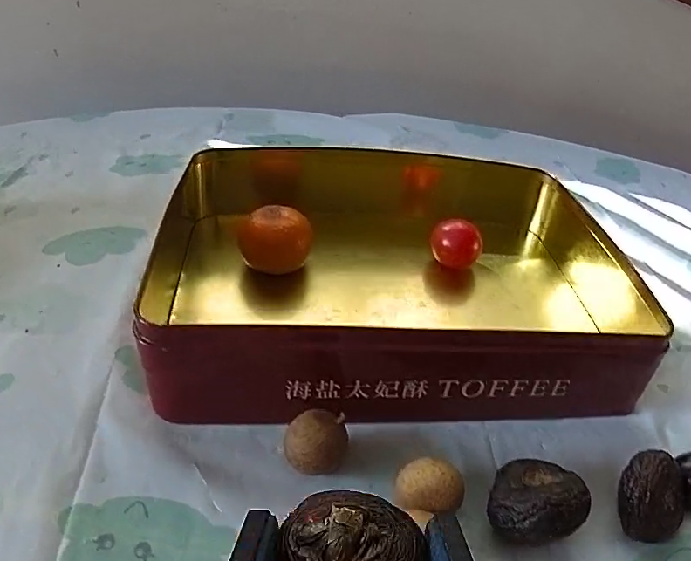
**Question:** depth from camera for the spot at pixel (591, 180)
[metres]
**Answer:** 0.490 metres

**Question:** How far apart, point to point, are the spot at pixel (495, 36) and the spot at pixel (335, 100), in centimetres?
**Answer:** 21.9 centimetres

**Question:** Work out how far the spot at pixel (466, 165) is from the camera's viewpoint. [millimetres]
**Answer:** 348 millimetres

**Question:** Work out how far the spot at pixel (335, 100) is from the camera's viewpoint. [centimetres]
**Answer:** 66.5 centimetres

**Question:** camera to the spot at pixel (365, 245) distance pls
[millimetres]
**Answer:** 334 millimetres

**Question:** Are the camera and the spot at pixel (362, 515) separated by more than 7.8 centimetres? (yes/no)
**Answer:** yes

